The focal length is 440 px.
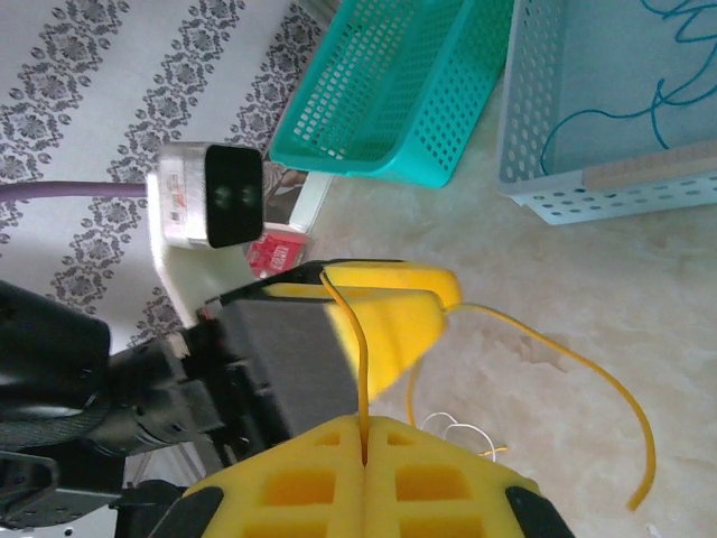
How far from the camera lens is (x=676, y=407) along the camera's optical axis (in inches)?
10.52

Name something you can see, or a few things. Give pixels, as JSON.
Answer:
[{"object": "yellow cable", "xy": [362, 371]}]

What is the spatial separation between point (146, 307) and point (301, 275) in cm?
58.7

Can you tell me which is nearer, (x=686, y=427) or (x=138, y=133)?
(x=686, y=427)

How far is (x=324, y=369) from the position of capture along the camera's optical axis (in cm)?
14.3

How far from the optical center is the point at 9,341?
0.536 ft

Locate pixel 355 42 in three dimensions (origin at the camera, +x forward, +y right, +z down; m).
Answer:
(0.593, -0.004, -0.313)

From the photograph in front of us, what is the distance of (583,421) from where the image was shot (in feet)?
0.987

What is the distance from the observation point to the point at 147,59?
64.0 cm

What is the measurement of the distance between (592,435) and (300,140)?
1.538ft

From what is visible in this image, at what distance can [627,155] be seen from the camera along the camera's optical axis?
34.3cm

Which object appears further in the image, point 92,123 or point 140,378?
point 92,123

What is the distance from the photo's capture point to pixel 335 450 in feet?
0.245

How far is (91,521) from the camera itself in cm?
39.2

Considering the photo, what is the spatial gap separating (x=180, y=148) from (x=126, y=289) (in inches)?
23.38

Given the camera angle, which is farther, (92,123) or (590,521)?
(92,123)

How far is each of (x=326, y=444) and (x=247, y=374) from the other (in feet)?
0.292

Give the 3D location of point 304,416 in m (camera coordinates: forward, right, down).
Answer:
(0.149, -0.019, 0.048)
